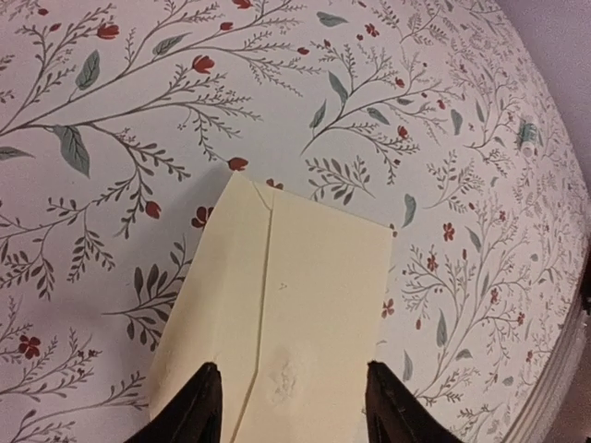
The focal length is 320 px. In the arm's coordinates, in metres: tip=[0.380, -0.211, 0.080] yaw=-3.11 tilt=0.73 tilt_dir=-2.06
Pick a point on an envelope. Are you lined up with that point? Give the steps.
Envelope: at (278, 305)
Spot straight below the gripper: (235, 333)
Error right in the picture ≈ 0.025 m
Error up in the picture ≈ 0.015 m
Picture right, in the arm's axes = (cos(yaw), sin(yaw)) = (cos(-3.11), sin(-3.11)) = (-1.000, -0.032)
Picture up, in the arm's axes = (-sin(yaw), cos(yaw)) = (0.032, -1.000)
Move = error right * picture right + error up * picture up = 0.025 * (-1.000, -0.032) + 0.015 * (0.032, -1.000) = (-0.025, -0.016) m
Target = tip + move = (0.380, -0.211) + (-0.025, -0.016) = (0.355, -0.227) m
Distance to move = sqrt((-0.025)^2 + (-0.016)^2) = 0.030 m
Lined up (within 0.02 m)? 0.030 >= 0.02, so no
